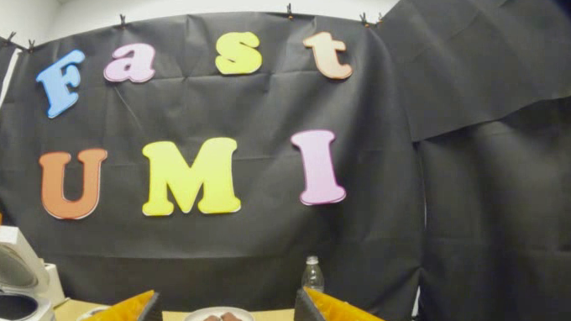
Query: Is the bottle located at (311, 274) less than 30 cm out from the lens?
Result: no
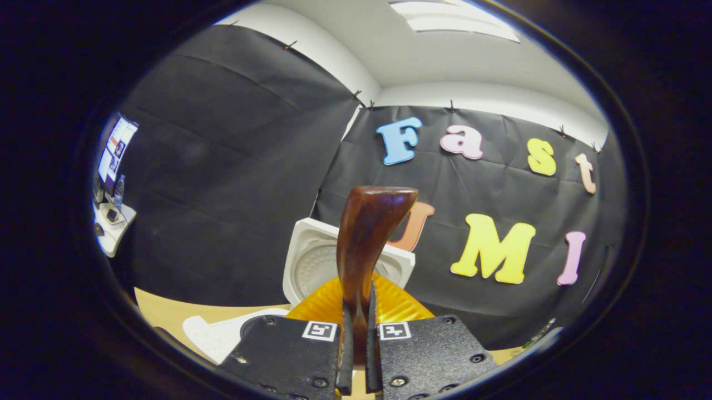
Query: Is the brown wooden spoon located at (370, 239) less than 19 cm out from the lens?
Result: yes
